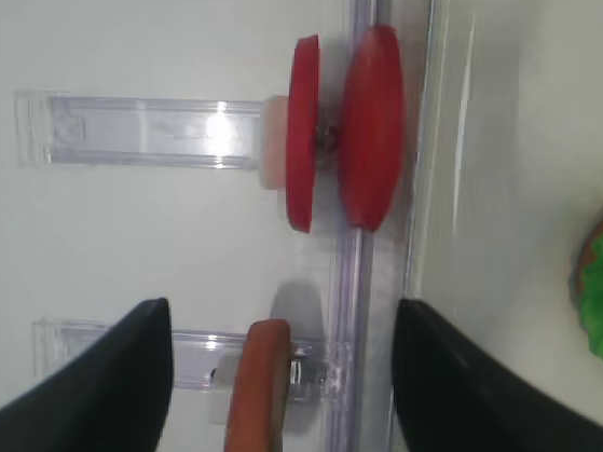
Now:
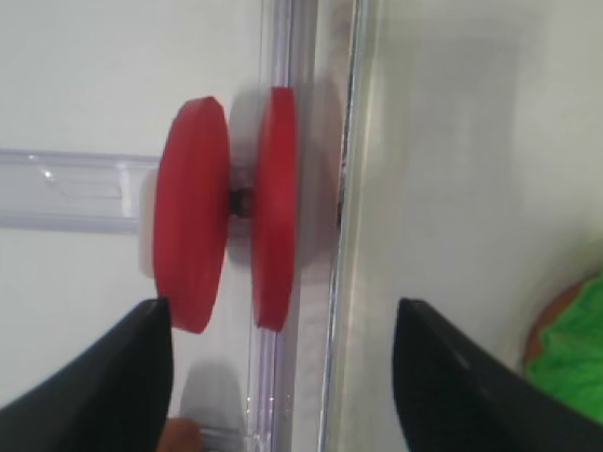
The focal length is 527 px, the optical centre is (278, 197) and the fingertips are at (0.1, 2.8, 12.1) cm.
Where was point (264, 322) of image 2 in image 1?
[364, 221]
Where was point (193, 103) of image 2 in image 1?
[308, 39]
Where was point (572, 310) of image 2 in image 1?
out of view
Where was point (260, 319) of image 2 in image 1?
[361, 219]
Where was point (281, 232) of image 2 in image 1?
[387, 146]
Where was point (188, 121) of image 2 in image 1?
[308, 52]
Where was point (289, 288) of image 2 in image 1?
[391, 187]
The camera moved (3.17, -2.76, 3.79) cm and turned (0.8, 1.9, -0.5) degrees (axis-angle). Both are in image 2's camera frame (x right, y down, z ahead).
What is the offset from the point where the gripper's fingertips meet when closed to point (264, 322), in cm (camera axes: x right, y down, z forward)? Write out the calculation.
In image 1: (364, 221)
Lens distortion: small
With the camera's turn undone = (364, 221) rotated by (-0.8, -1.9, 0.5) degrees = (346, 229)
Parallax in y = 229 − 322 = -93 px
Pixels from centre = 229 − 197 = 32 px
Depth = (focal length × move down − pixels from centre × move ahead) ÷ parallax = (527 × (-2.76) − 32 × 3.79) ÷ (-93) = (-1454.52 − 121.28) ÷ (-93) = -1575.8 ÷ (-93) = 16.9 cm
Right of the camera = (x − centre x) × depth ÷ focal length = (264 − 278) × 16.9 ÷ 527 = -0.4 cm
Down from the camera = (y − centre y) × depth ÷ focal length = (322 − 197) × 16.9 ÷ 527 = 4.0 cm
From the fingertips = (right, down, depth) − fingertips = (-0.4, 4.0, 16.9) − (0.1, 2.8, 12.1) = (-0.5, 1.2, 4.8) cm
Is that point where the fingertips would close? no
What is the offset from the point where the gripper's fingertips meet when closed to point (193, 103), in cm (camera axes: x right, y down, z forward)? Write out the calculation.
In image 1: (308, 39)
Lens distortion: small
With the camera's turn undone = (308, 39) rotated by (-0.8, -1.9, 0.5) degrees = (292, 47)
Parallax in x = 292 − 193 = 99 px
Pixels from centre = 292 − 278 = 14 px
Depth = (focal length × move right − pixels from centre × move ahead) ÷ parallax = (527 × 3.17 − 14 × 3.79) ÷ 99 = (1670.59 − 53.06) ÷ 99 = 1617.53 ÷ 99 = 16.3 cm
Right of the camera = (x − centre x) × depth ÷ focal length = (193 − 278) × 16.3 ÷ 527 = -2.6 cm
Down from the camera = (y − centre y) × depth ÷ focal length = (103 − 197) × 16.3 ÷ 527 = -2.9 cm
From the fingertips = (right, down, depth) − fingertips = (-2.6, -2.9, 16.3) − (0.1, 2.8, 12.1) = (-2.7, -5.7, 4.2) cm
Is that point where the fingertips would close? no
